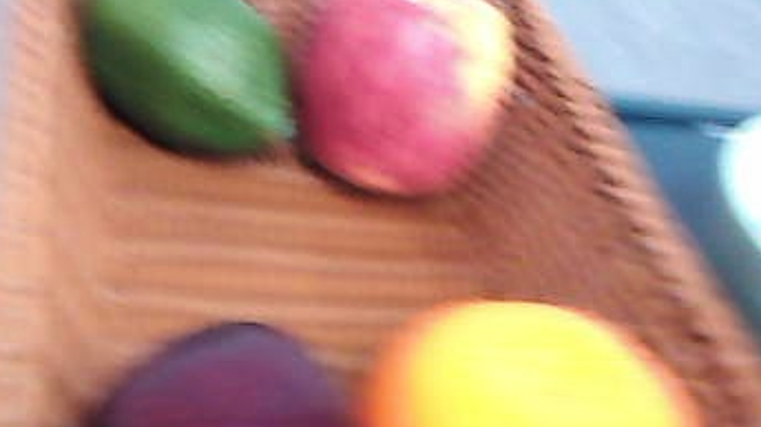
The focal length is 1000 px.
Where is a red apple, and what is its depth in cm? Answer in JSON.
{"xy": [405, 63], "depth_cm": 32.1}
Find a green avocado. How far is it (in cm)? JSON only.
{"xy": [184, 58], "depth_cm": 33.2}
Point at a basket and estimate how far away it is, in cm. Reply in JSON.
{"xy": [124, 246], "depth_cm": 32.6}
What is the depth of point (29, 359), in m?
0.218
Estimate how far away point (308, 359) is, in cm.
22.9
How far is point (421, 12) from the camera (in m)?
0.326
